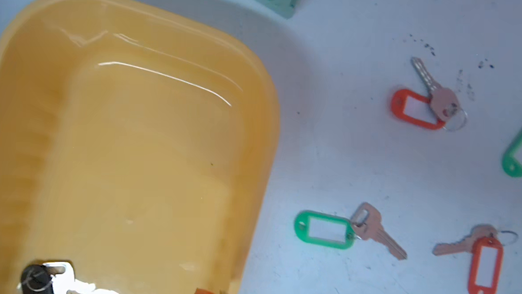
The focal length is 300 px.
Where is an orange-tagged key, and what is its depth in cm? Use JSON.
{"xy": [410, 105], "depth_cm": 23.8}
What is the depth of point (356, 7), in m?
0.24
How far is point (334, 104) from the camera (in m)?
0.24
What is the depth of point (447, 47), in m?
0.24
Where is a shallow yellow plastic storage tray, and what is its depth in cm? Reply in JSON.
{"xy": [114, 172], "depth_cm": 22.7}
